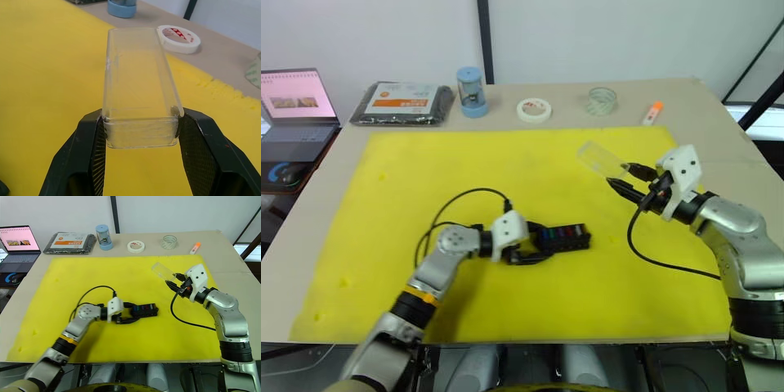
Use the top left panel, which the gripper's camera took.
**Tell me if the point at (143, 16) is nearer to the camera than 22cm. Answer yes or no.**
no

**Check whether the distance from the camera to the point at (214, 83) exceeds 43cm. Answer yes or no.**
no

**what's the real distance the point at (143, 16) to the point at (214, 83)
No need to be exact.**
32cm

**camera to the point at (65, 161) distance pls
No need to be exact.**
6cm

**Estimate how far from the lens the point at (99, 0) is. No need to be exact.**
57cm

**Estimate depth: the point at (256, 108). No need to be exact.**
28cm

